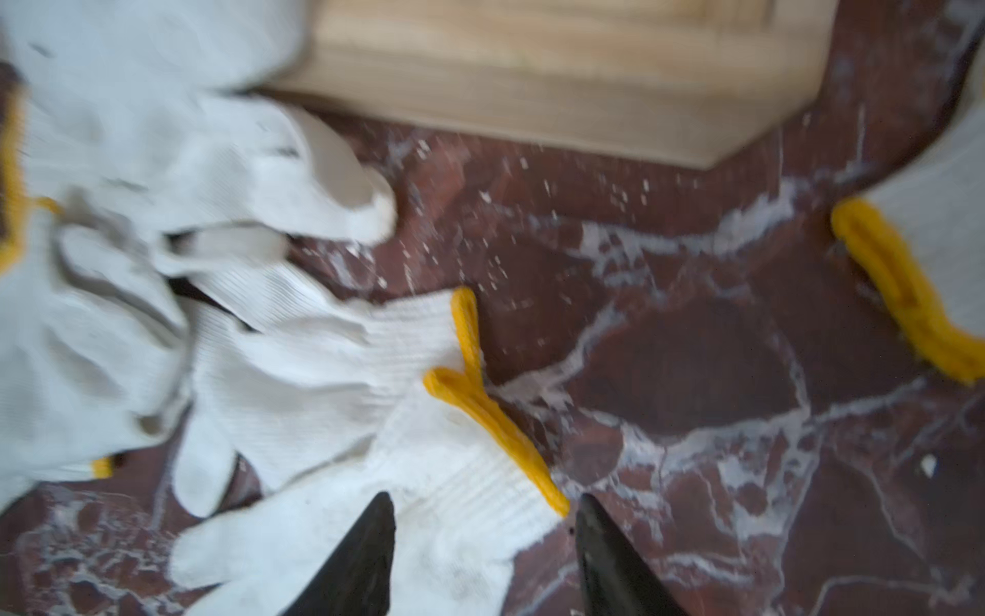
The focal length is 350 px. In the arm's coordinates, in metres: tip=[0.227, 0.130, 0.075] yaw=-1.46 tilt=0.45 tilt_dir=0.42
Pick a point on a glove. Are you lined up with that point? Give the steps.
Glove: at (459, 469)
Spot straight below the gripper: (499, 441)
Error right in the image ≈ -0.018 m
Error up in the image ≈ -0.014 m
Image right, in the arm's axes = (cos(yaw), sin(yaw)) = (cos(-1.46), sin(-1.46)) = (0.111, -0.994)
Image up, in the arm's axes = (-sin(yaw), cos(yaw)) = (0.994, 0.111)
Move = error right * image right + error up * image up = -0.018 * (0.111, -0.994) + (-0.014) * (0.994, 0.111) = (-0.016, 0.016) m
Goal = tip + move = (0.227, 0.130) + (-0.016, 0.016) = (0.211, 0.146) m
Distance to move = sqrt((-0.016)^2 + 0.016^2) = 0.023 m
Lined up (within 0.02 m)? 0.023 >= 0.02, so no
